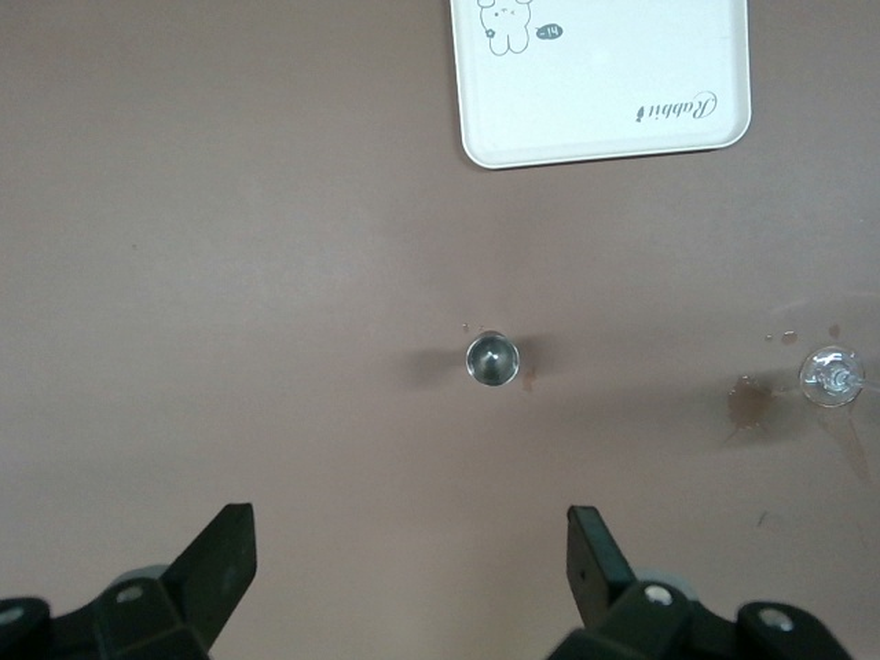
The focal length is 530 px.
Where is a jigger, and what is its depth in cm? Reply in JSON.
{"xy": [490, 359], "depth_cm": 48.6}
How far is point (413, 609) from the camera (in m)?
0.629
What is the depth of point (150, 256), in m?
0.601
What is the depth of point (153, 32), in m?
0.579
